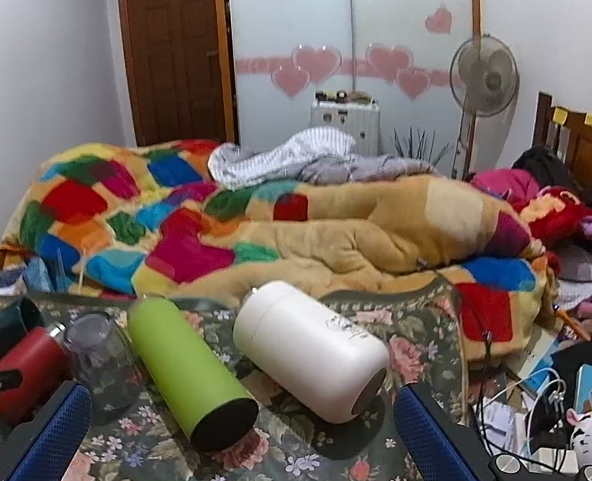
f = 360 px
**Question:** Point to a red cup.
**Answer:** <28, 373>

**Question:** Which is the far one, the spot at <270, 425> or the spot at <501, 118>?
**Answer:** The spot at <501, 118>

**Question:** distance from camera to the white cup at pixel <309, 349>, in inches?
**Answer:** 11.2 inches

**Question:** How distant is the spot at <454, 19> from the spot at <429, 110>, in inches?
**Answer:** 25.6 inches

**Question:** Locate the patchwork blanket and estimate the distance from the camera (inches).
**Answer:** <192, 227>, 29.8 inches

